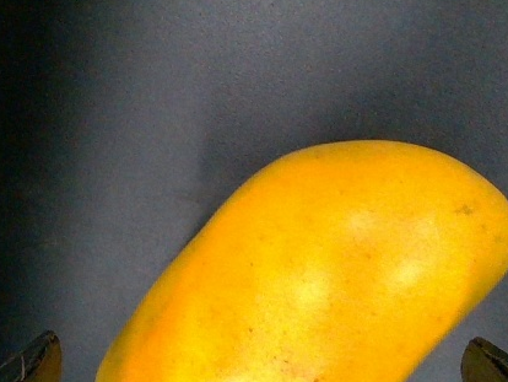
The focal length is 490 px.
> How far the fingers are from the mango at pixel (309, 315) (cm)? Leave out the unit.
1.3
